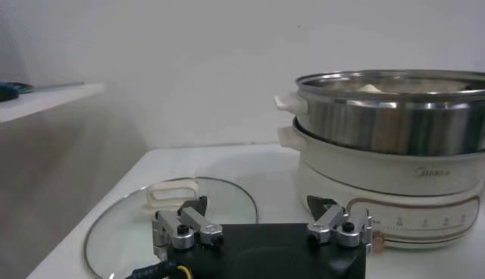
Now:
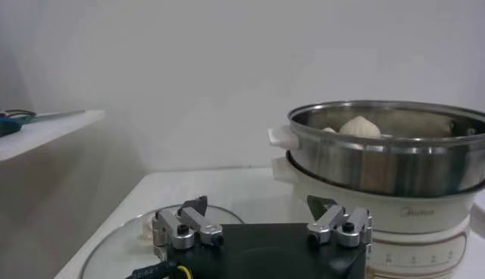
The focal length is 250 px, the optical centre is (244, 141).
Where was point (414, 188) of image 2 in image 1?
[428, 146]
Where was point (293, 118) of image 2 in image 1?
[302, 83]
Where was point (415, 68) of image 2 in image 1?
[425, 40]
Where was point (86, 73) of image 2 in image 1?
[85, 45]
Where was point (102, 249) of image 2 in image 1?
[106, 218]
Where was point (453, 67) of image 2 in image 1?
[466, 39]
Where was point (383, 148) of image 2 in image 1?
[396, 104]
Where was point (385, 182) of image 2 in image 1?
[398, 141]
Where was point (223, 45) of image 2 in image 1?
[226, 15]
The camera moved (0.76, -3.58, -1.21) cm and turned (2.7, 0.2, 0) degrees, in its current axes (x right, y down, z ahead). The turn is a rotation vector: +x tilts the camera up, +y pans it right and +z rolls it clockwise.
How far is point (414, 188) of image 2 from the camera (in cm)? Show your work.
Match in image 1: (428, 146)
Lens distortion: small
Corrected for the turn = (428, 146) rotated by (-2.7, -0.2, 0) degrees = (427, 158)
Shift in y = 158 - 188 = -30 px
Pixels from centre = 158 - 141 = 17 px
Depth = (focal length × move down - pixels from centre × move ahead) / shift = (250 × (-3.58) - 17 × (-1.21)) / (-30) = (-895 - (-20.57)) / (-30) = -874.43 / (-30) = 29.1 cm
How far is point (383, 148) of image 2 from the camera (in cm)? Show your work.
Match in image 1: (396, 104)
Lens distortion: small
Corrected for the turn = (396, 104) rotated by (-2.7, -0.2, 0) degrees = (394, 116)
Shift in y = 116 - 148 = -32 px
Pixels from centre = 116 - 141 = -25 px
Depth = (focal length × move down - pixels from centre × move ahead) / shift = (250 × (-3.58) - (-25) × (-1.21)) / (-32) = (-895 - 30.25) / (-32) = -925.25 / (-32) = 28.9 cm
